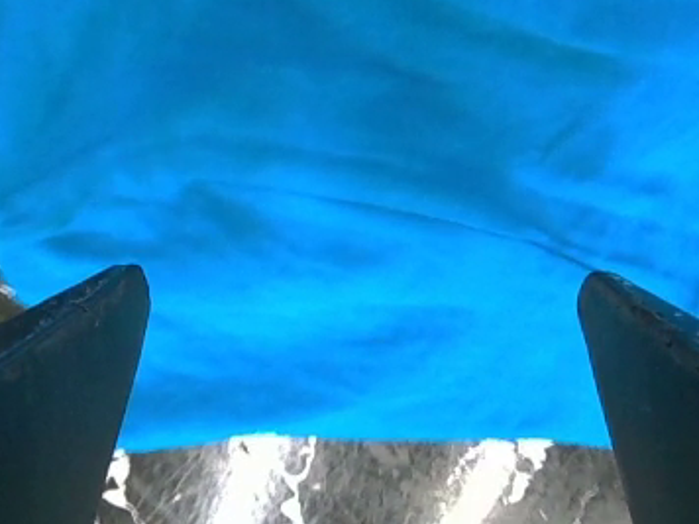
- estimated 3D distance, the spot at pixel (485, 358) to the spot at pixel (114, 501): 116 millimetres
- measured depth of the spot at pixel (485, 358): 200 millimetres
- estimated depth of the spot at pixel (442, 413): 209 millimetres
- real distance the spot at pixel (456, 134) to the spot at pixel (150, 214): 72 millimetres
- the spot at pixel (114, 501) depth value: 229 millimetres
- range to the spot at pixel (517, 0): 153 millimetres
- range to the spot at pixel (501, 460): 224 millimetres
